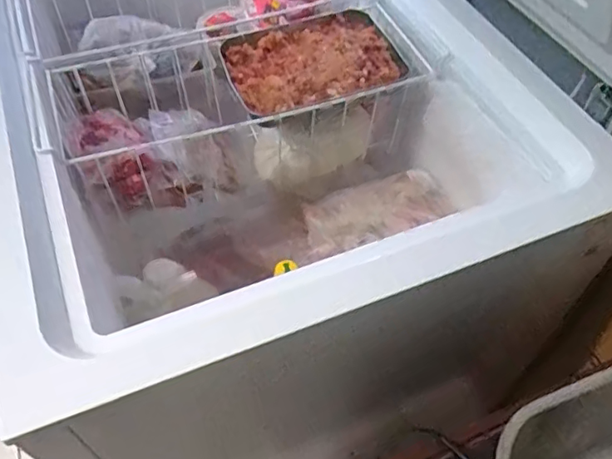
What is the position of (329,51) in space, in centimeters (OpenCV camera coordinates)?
(3.7, -27.6, 87.4)

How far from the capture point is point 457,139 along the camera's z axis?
83.9 centimetres

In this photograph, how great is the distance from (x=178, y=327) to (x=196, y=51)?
0.52m

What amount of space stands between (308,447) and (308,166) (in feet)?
1.40

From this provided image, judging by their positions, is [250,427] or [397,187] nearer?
[250,427]

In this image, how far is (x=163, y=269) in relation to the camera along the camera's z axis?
29.78 inches

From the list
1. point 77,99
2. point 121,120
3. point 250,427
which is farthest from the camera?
point 77,99

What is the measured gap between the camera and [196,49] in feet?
2.95

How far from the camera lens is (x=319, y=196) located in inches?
38.52

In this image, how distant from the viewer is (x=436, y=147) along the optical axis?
90.3 cm

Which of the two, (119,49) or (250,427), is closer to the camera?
(250,427)

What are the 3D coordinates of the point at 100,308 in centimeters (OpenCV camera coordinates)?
(-26.6, 10.2, 72.7)

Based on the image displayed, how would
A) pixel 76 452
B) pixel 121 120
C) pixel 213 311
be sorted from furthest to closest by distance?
pixel 121 120 > pixel 76 452 > pixel 213 311

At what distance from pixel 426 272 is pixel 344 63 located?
17.26 inches

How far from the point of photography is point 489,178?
0.78 m

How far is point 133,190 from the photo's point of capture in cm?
84.3

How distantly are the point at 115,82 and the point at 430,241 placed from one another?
2.015 feet

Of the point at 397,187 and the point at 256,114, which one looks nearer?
the point at 256,114

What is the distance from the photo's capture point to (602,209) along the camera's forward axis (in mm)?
599

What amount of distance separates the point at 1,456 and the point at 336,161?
88.1 centimetres

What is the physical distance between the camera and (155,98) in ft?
3.19

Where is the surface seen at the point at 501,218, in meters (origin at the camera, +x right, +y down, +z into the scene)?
(0.213, -0.012, 0.607)

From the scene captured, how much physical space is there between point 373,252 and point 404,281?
56 millimetres
